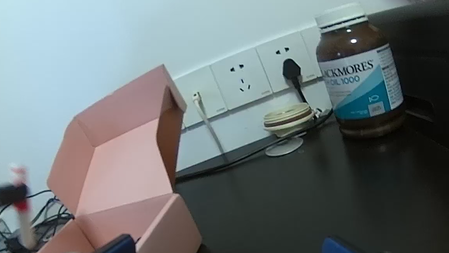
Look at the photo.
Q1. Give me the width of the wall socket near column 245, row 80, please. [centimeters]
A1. roughly 8.5 cm

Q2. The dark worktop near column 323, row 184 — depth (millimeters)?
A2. 293 mm, roughly.

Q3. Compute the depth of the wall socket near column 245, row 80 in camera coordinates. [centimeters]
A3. About 49.3 cm from the camera.

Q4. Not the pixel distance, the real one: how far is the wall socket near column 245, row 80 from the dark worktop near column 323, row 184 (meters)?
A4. It comes to 0.272 m.

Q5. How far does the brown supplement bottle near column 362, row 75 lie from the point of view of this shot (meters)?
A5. Looks like 0.295 m.

